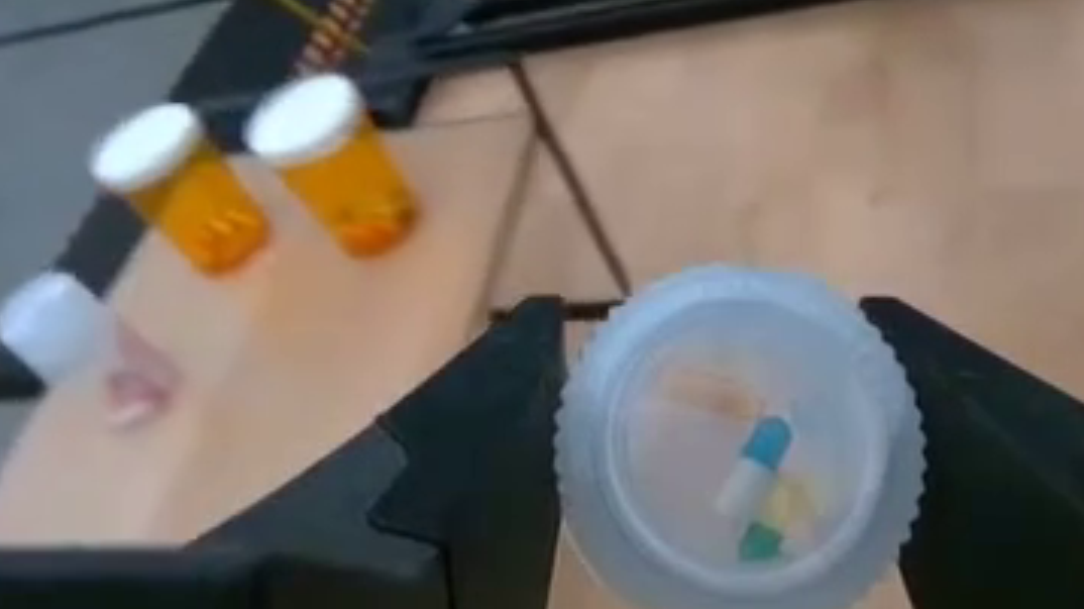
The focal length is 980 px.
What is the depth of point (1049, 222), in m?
0.49
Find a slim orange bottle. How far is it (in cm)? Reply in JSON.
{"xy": [313, 137], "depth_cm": 36.7}
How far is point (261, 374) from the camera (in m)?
0.38
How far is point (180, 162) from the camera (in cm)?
39.4
